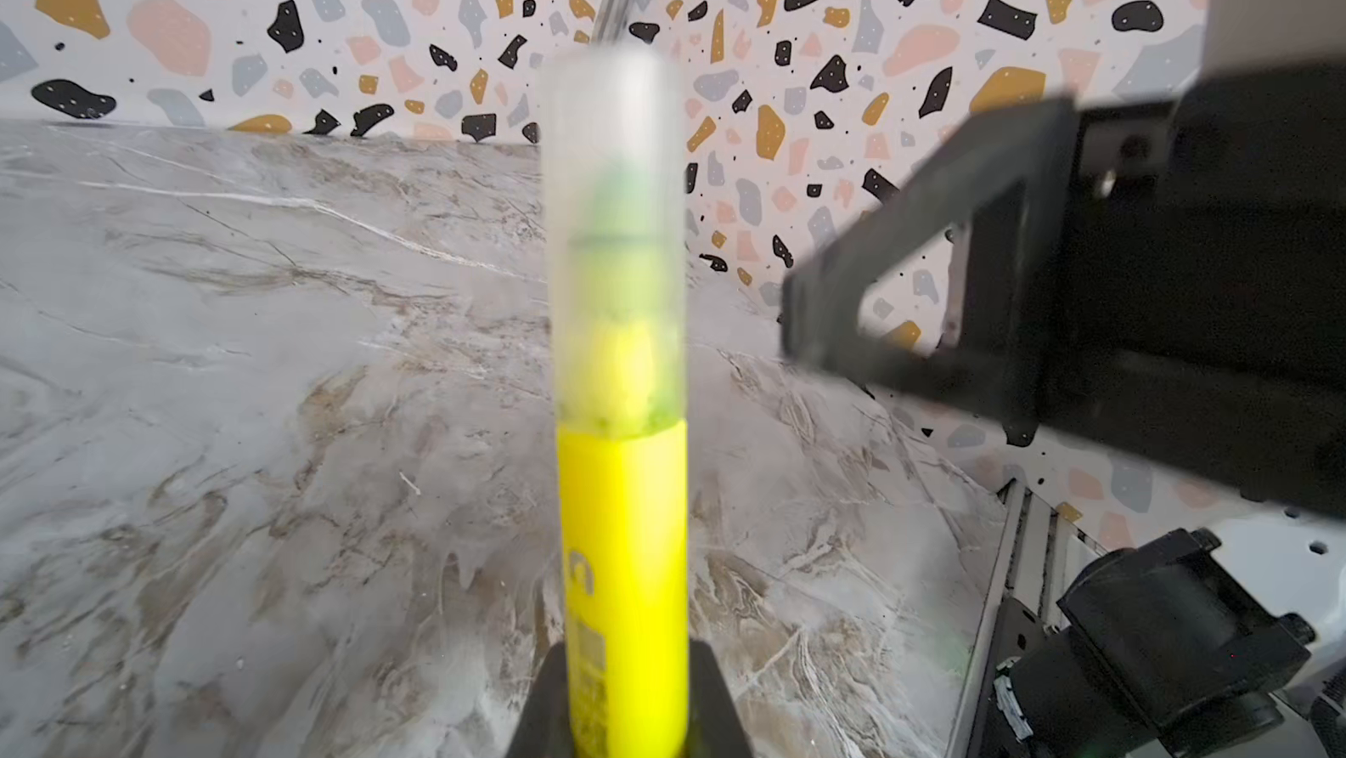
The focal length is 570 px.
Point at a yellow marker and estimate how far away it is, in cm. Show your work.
Pixel: (611, 426)
Edges: (557, 442), (685, 440)
Span in pixels = √((685 - 557)² + (442 - 440)²) = 128 px
Real span ≈ 1.5 cm
Depth = focal length · real span / span in pixels = 570 · 1.5 / 128 = 6.7 cm
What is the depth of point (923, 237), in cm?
10.6
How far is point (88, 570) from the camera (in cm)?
23.8
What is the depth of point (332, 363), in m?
0.370
